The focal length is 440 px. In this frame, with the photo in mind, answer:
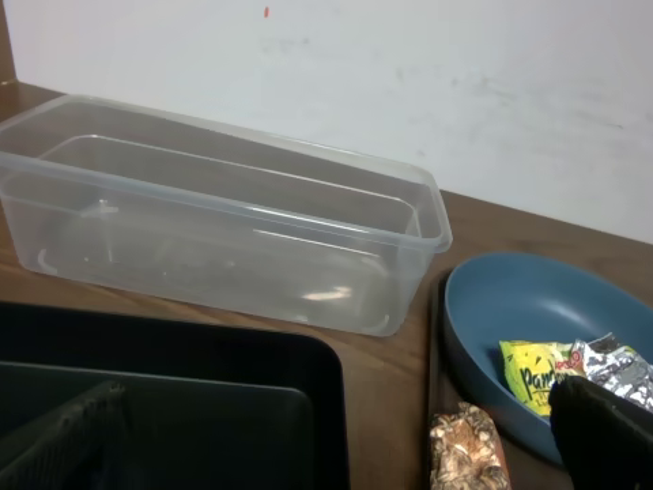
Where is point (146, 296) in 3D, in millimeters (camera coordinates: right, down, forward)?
(-136, 38, 338)

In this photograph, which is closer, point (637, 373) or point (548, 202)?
point (637, 373)

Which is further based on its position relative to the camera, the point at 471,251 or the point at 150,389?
the point at 471,251

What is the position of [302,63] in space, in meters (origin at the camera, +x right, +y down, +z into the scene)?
(-0.030, -0.231, 0.563)

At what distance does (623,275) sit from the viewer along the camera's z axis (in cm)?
50.1

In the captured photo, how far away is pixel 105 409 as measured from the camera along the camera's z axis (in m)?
0.09

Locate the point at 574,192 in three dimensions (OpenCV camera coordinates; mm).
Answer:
(333, -70, 577)

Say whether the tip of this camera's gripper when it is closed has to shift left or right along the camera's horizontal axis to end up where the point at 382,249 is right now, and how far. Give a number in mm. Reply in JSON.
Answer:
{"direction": "right", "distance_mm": 34}

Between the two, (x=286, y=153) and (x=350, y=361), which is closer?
(x=350, y=361)

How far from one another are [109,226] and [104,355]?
0.282ft

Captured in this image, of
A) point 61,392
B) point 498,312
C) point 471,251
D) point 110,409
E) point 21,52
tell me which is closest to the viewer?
point 110,409

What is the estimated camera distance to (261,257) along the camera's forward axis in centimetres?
30.2

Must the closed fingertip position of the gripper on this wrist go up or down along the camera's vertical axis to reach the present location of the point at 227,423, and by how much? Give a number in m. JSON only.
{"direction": "down", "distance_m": 0.070}

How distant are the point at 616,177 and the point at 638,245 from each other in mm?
103

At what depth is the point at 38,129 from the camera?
335 mm

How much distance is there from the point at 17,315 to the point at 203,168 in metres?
0.21

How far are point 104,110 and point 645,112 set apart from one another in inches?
23.28

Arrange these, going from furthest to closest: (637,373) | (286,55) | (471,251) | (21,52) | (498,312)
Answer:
(21,52)
(286,55)
(471,251)
(498,312)
(637,373)

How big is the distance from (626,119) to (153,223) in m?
0.55

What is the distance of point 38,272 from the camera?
33.7cm

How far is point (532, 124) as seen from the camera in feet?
1.79

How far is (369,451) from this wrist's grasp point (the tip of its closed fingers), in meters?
0.19

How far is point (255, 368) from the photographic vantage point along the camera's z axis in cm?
28.0

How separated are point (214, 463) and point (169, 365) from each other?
67mm

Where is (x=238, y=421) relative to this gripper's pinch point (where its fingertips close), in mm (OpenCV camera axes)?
(-54, 70, 167)

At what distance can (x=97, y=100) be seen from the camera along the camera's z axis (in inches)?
15.19

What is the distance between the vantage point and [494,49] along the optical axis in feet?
1.68
